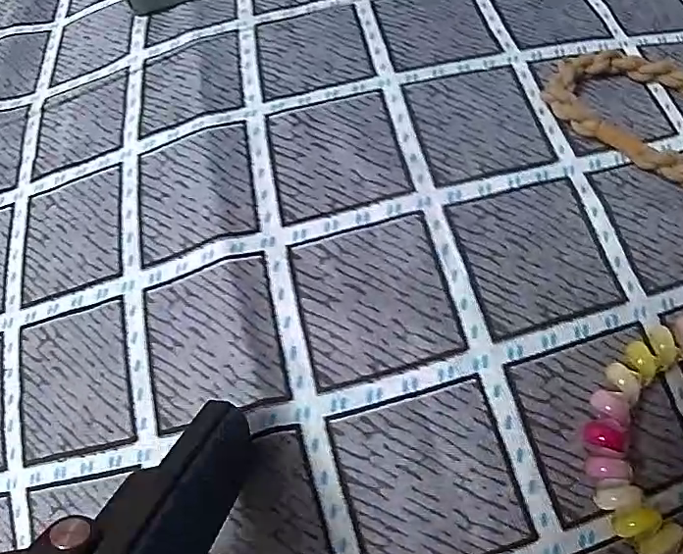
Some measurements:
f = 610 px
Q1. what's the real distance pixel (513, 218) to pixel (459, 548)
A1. About 7.8 cm

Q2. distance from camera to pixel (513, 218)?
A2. About 14.1 cm

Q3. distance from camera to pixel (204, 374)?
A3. About 13.3 cm

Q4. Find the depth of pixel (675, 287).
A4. About 12.8 cm

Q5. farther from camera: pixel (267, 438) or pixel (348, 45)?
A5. Pixel (348, 45)

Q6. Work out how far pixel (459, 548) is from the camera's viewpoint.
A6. About 10.8 cm

